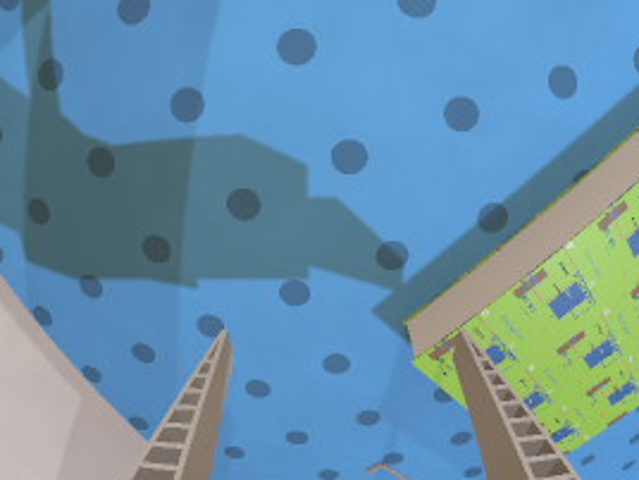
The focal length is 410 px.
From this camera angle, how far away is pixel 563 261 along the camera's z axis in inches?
6.56

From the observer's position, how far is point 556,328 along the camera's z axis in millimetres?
183

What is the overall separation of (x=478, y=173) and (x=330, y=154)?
71mm

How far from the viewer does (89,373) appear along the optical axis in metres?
0.252

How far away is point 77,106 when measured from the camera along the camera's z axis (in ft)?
0.576

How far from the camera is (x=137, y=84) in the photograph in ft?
0.566

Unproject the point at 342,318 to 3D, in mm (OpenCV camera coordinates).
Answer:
(13, 43, 225)

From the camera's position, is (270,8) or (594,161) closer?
(270,8)

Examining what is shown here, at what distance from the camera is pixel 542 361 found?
0.630 ft

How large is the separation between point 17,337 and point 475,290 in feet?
1.398

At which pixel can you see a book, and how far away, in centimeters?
(621, 268), 16.6 centimeters

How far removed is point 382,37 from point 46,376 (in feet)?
1.431

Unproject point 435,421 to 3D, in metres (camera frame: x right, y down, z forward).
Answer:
(0.082, 0.125, 0.261)

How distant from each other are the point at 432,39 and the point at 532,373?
0.176m

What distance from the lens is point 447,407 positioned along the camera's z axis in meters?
0.254

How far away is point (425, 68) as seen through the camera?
16.8 centimetres
